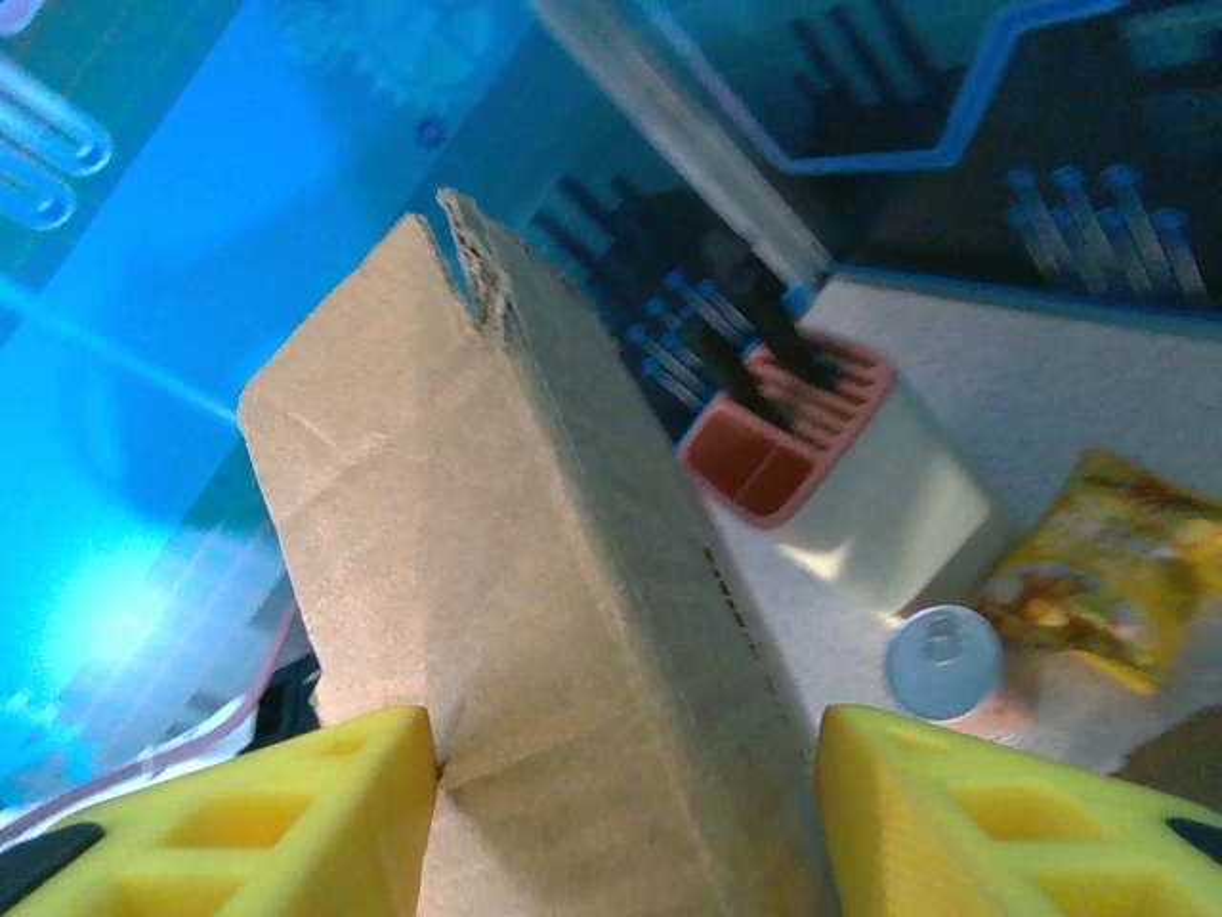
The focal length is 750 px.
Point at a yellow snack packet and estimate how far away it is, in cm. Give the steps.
Position in the image: (1110, 581)
Opposite edges: (1063, 648), (1173, 488)
Apparent size = sqrt((1173 - 1063)**2 + (648 - 488)**2) = 194 px
True size ~ 11.9 cm
Depth = focal length * true size / apparent size = 750 * 11.9 / 194 = 46.0 cm
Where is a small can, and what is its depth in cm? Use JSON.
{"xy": [951, 679], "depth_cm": 45.8}
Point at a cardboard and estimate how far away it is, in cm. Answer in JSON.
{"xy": [510, 564], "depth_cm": 9.7}
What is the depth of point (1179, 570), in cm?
42.1
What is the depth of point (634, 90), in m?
0.75
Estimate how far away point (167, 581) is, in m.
0.72
